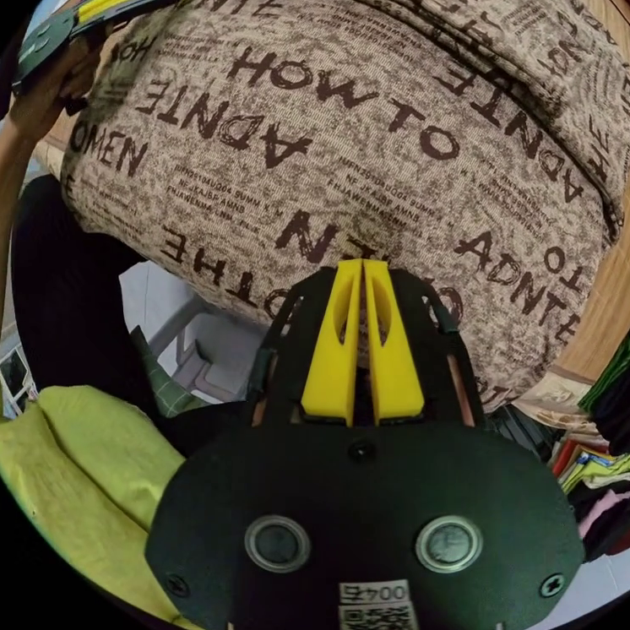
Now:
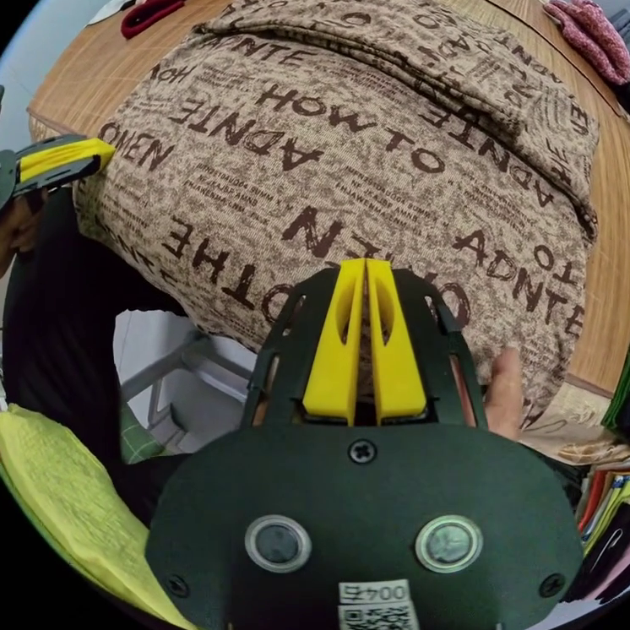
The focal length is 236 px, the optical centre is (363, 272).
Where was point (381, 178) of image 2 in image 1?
[381, 169]
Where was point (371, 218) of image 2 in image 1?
[368, 218]
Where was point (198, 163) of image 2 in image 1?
[176, 164]
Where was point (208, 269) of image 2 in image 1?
[209, 274]
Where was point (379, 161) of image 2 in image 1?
[379, 147]
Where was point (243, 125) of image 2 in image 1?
[216, 110]
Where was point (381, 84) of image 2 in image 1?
[386, 34]
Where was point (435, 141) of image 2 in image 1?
[452, 115]
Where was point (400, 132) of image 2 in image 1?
[408, 104]
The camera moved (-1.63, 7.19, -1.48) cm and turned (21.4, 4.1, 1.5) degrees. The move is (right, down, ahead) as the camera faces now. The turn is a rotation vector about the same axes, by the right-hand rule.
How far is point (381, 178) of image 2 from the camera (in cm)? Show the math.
Same point in image 1: (381, 169)
Lens distortion: small
Corrected for the turn = (381, 169) rotated by (-21.4, -4.1, -1.5) degrees = (362, 263)
Disparity in y = 263 - 178 = 85 px
Pixels from centre = 263 - 272 = -9 px
Depth = (focal length × move down - pixels from centre × move ahead) / disparity = (236 × 7.19 - (-9) × (-1.48)) / 85 = (1696.84 - 13.32) / 85 = 1683.52 / 85 = 19.8 cm
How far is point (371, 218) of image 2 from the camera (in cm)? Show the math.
Same point in image 1: (368, 218)
Lens distortion: small
Corrected for the turn = (368, 218) rotated by (-21.4, -4.1, -1.5) degrees = (351, 307)
Disparity in y = 307 - 218 = 89 px
Pixels from centre = 307 - 272 = 35 px
Depth = (focal length × move down - pixels from centre × move ahead) / disparity = (236 × 7.19 - 35 × (-1.48)) / 89 = (1696.84 - (-51.8)) / 89 = 1748.64 / 89 = 19.6 cm
